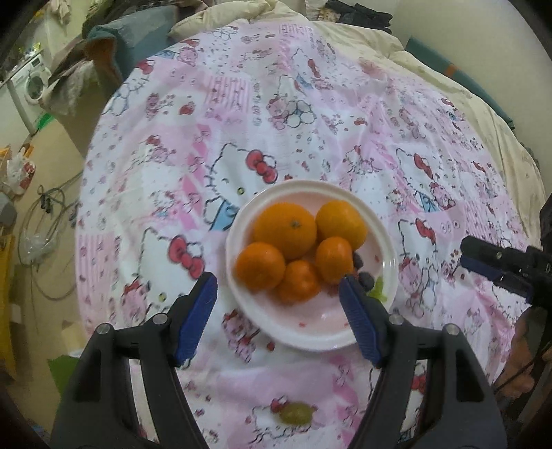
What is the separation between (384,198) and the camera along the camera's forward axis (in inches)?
11.47

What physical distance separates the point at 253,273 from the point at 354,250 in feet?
0.388

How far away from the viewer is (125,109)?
0.232m

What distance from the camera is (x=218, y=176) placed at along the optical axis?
25.8cm

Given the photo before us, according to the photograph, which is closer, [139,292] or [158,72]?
[139,292]

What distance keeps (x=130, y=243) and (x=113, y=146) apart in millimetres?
164

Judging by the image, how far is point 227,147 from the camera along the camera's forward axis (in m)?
0.282

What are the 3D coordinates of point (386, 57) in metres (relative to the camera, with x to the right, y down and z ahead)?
(0.606, -0.910, 0.797)

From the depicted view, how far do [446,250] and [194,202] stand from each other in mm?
390

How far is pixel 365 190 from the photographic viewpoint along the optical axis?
29.5 cm

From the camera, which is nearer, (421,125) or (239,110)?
(239,110)

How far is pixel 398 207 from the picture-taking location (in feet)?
0.917

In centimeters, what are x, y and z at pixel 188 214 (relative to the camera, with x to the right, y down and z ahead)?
(-9.8, -0.8, 22.1)

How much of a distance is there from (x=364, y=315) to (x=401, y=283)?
0.669 feet

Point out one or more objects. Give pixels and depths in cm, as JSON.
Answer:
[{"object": "plate", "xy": [312, 340], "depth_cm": 17.7}]

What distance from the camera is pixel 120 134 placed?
23.7 centimetres

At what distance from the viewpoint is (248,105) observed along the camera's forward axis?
33.7 cm

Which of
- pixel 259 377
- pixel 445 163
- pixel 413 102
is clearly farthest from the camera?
pixel 413 102
